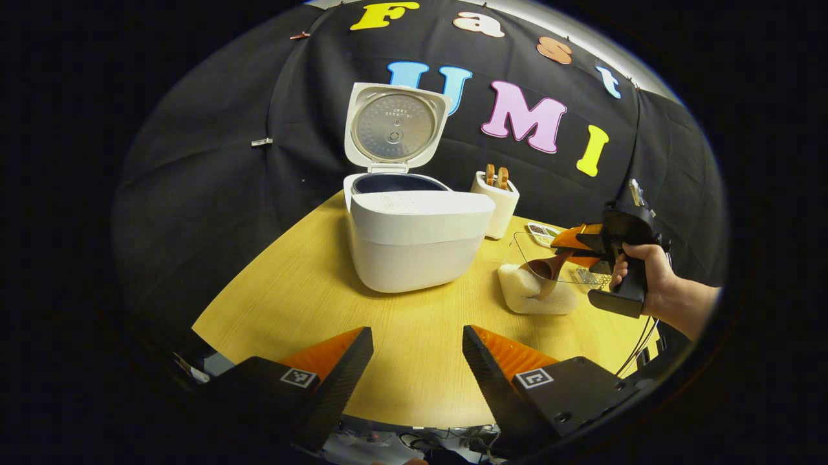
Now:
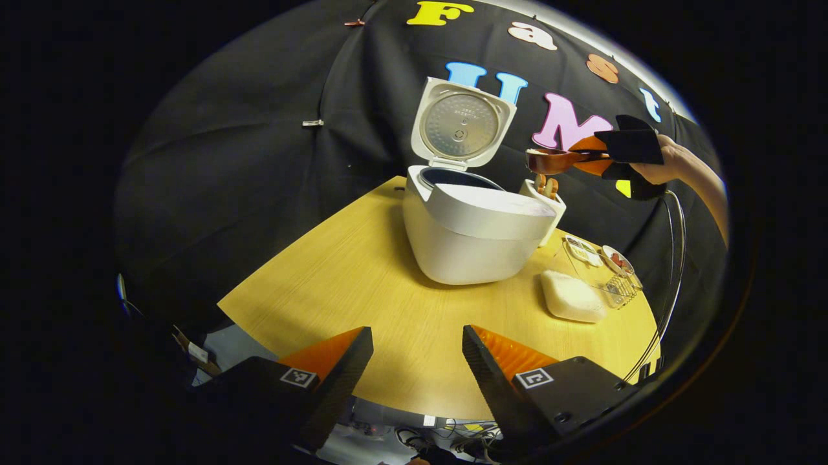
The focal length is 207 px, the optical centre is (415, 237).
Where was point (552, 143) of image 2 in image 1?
[503, 131]
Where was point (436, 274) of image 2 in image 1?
[375, 284]
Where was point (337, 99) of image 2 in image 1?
[283, 115]
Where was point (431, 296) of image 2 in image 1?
[375, 306]
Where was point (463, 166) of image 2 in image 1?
[404, 168]
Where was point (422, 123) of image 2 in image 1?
[353, 130]
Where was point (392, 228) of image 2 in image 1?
[339, 240]
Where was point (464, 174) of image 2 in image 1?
[404, 176]
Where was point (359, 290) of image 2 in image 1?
[307, 307]
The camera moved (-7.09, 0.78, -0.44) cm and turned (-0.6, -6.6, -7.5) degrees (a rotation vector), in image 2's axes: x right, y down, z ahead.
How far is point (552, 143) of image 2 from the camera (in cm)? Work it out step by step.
Same point in image 1: (503, 131)
Lens distortion: too large to triangulate
Depth by eye ≈ 59.9 cm
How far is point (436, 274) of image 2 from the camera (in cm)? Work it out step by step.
Same point in image 1: (375, 284)
Lens distortion: too large to triangulate
Depth by eye ≈ 32.8 cm
